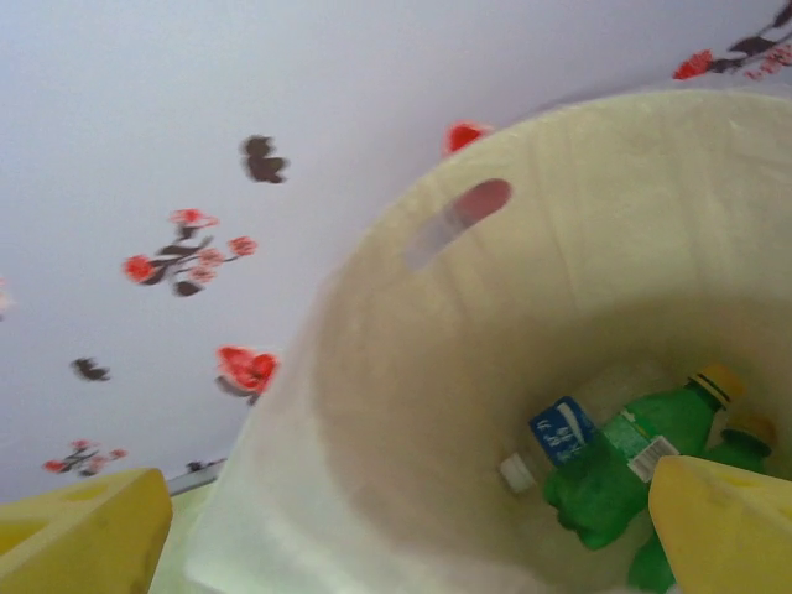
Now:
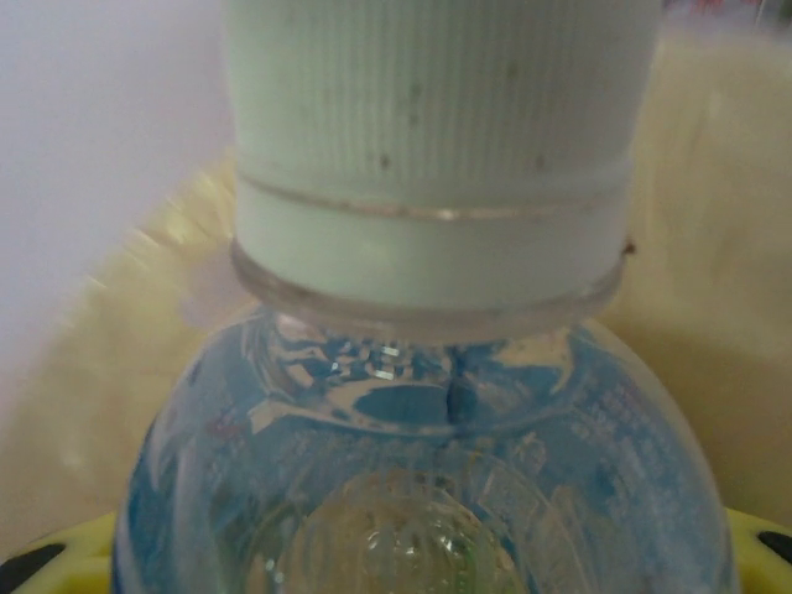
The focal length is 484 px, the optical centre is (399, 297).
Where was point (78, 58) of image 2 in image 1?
[352, 118]
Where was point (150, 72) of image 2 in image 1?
[387, 124]
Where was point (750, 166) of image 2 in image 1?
[760, 161]
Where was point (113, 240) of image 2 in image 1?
[340, 231]
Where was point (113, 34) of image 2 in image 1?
[373, 103]
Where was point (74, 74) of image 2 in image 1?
[347, 127]
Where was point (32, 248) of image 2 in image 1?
[294, 234]
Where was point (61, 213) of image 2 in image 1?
[316, 211]
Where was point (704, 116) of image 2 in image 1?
[729, 134]
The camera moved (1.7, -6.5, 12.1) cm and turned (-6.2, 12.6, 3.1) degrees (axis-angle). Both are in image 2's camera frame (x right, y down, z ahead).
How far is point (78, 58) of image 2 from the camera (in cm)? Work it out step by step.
Same point in image 1: (352, 118)
Lens distortion: small
With the camera's turn undone = (352, 118) rotated by (6.2, -12.6, -3.1) degrees = (223, 51)
Disparity in x = 223 - 78 = 145 px
Pixels from centre = 223 - 399 = -176 px
Depth = (focal length · move right - pixels from centre · move ahead) / disparity = (484 · 1.7 - (-176) · 12.1) / 145 = (822.8 - (-2129.6)) / 145 = 2952.4 / 145 = 20.4 cm
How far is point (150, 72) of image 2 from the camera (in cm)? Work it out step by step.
Same point in image 1: (387, 124)
Lens distortion: small
With the camera's turn undone = (387, 124) rotated by (6.2, -12.6, -3.1) degrees = (263, 59)
Disparity in x = 263 - 150 = 113 px
Pixels from centre = 263 - 399 = -136 px
Depth = (focal length · move right - pixels from centre · move ahead) / disparity = (484 · 1.7 - (-136) · 12.1) / 113 = (822.8 - (-1645.6)) / 113 = 2468.4 / 113 = 21.8 cm
